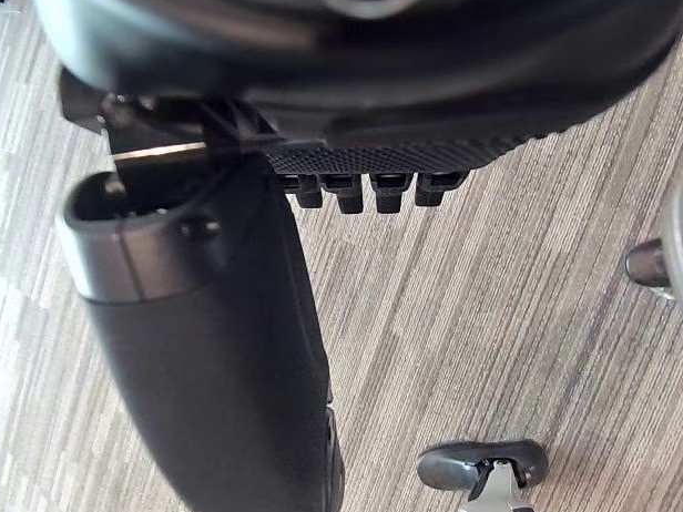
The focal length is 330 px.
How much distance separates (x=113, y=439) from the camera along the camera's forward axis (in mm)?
769

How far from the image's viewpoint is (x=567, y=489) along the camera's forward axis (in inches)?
18.68

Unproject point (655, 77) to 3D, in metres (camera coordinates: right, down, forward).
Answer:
(0.468, -0.267, 0.472)

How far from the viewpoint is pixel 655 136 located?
46.6 cm

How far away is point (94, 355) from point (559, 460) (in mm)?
966

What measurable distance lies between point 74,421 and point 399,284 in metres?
0.867

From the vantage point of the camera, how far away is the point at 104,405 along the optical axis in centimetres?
78.7

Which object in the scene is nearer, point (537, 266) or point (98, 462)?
point (537, 266)

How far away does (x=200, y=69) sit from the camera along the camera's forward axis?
1.46 inches

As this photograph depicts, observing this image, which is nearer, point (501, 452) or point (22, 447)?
point (501, 452)

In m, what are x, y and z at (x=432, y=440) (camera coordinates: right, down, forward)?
(0.152, 0.306, 0.545)

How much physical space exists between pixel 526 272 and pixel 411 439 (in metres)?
0.334

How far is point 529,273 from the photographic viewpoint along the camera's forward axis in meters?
0.510

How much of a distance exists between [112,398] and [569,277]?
3.136 ft

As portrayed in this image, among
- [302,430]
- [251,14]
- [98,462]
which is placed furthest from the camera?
[98,462]

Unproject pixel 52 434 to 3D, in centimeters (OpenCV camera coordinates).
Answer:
(-73.6, 45.7, 86.0)

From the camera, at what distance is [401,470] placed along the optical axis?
0.559 meters

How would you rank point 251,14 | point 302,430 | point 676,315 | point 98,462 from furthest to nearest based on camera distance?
point 98,462, point 676,315, point 302,430, point 251,14

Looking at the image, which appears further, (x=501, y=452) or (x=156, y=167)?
(x=501, y=452)

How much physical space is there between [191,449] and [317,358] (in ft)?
0.086

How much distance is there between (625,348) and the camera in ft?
1.513

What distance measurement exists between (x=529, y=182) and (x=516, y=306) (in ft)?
0.648

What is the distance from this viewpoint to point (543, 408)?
1.614ft
